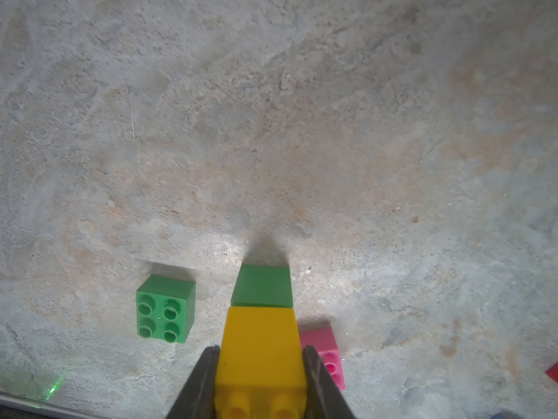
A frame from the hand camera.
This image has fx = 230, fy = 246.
the yellow lego brick at (259, 345) depth (from camera) ... 8 centimetres
the spot at pixel (36, 157) distance from viewpoint ... 14 centimetres
the spot at pixel (26, 165) camera distance ... 14 centimetres
Euclidean the spot at pixel (101, 169)–the yellow lego brick at (259, 345) ... 14 centimetres
